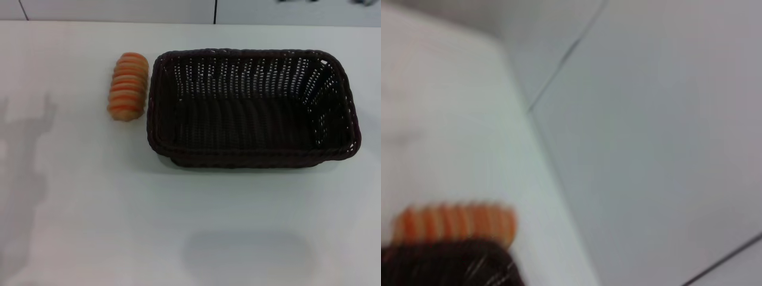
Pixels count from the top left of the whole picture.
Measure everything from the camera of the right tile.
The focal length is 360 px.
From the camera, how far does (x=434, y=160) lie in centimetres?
52.8

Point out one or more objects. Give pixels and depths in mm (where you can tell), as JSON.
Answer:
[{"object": "bread", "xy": [455, 222], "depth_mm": 424}, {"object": "basket", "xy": [447, 264]}]

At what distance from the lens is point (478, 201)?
1.681ft

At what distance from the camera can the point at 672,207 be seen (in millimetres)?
436

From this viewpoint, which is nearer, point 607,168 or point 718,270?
point 718,270

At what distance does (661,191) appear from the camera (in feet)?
1.47

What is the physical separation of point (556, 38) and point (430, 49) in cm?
23.3

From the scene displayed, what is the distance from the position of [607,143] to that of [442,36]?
400 millimetres

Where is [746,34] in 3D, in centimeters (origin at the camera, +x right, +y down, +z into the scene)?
(17.8, -11.4, 37.8)

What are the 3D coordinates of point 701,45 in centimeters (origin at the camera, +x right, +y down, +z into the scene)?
(14.4, -11.2, 41.5)

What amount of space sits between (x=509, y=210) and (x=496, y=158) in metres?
0.14

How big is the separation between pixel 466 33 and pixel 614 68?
38.8 centimetres

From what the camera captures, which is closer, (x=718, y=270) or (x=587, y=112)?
(x=718, y=270)

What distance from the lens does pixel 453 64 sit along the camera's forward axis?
0.67 m

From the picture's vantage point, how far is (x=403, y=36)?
0.63 metres

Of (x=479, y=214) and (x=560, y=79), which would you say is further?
(x=560, y=79)

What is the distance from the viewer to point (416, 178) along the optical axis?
48.9 cm

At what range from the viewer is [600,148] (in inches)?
20.78
